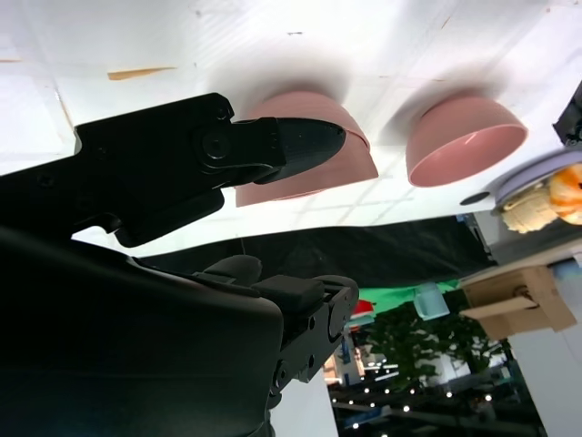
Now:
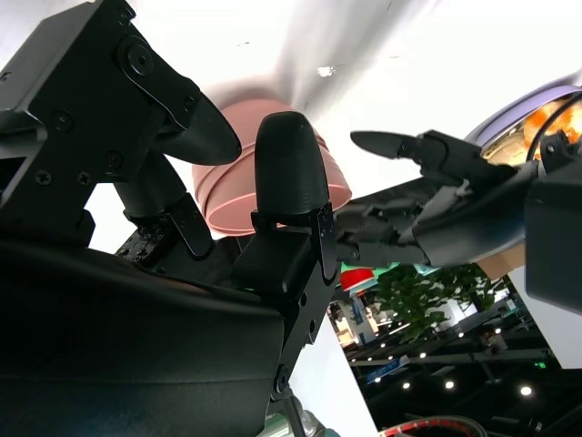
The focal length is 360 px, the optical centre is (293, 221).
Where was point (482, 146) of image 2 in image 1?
[504, 195]
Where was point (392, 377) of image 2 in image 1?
[371, 426]
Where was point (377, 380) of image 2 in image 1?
[355, 426]
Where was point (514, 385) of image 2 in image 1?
out of view
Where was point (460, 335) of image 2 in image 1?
[448, 395]
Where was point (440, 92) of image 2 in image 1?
hidden
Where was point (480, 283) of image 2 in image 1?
[477, 343]
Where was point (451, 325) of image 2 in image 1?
[440, 383]
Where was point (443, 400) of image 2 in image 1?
out of view
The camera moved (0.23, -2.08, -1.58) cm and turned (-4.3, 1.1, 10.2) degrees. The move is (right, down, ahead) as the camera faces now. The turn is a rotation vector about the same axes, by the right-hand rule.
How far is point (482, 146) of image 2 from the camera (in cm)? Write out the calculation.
Match in image 1: (504, 195)
Lens distortion: small
With the camera's turn undone = (504, 195) rotated by (4.3, -1.1, -10.2) degrees = (487, 132)
Parallax in y = 132 - 146 = -14 px
Pixels from centre = 132 - 221 = -89 px
Depth = (focal length * move down - pixels from centre * move ahead) / parallax = (360 * (-2.08) - (-89) * (-1.58)) / (-14) = (-748.8 - 140.62) / (-14) = -889.42 / (-14) = 63.5 cm
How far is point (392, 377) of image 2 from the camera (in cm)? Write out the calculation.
Match in image 1: (371, 426)
Lens distortion: small
With the camera's turn undone = (371, 426) rotated by (4.3, -1.1, -10.2) degrees = (392, 375)
Parallax in y = 375 - 377 = -2 px, too small to triangulate
Depth by eye ~ 528.1 cm
